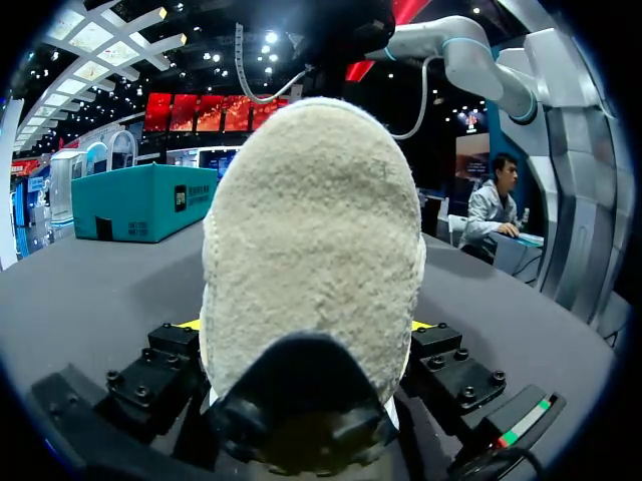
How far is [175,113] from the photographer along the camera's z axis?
4.060 m

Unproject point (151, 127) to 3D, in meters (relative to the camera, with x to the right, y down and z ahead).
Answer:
(-4.389, -3.031, 3.933)

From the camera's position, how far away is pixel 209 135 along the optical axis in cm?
459.2

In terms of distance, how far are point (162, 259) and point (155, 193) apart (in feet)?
0.419

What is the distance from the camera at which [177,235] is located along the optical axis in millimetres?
361

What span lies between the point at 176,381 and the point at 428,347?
92 mm

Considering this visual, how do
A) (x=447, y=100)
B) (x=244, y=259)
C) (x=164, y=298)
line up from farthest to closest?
(x=447, y=100)
(x=164, y=298)
(x=244, y=259)

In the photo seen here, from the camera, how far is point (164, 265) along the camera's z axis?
230mm

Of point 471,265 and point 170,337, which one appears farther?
point 471,265

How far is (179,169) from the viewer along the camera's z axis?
36.3 centimetres

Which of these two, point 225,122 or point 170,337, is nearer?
point 170,337

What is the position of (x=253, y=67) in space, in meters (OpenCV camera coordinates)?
(-1.407, -4.039, 3.644)

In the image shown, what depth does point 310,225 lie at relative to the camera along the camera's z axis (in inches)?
2.05

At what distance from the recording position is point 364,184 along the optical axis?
0.177 ft

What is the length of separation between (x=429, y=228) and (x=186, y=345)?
2888 millimetres

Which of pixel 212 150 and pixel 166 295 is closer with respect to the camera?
pixel 166 295

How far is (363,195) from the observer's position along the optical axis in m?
0.054

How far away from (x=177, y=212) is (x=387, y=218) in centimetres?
44.2

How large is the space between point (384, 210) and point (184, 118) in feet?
20.545

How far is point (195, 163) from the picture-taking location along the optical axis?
4.690 m

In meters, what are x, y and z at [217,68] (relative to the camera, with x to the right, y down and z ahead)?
(-2.465, -4.385, 3.715)

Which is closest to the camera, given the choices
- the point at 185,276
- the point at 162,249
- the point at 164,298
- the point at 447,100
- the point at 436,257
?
the point at 164,298
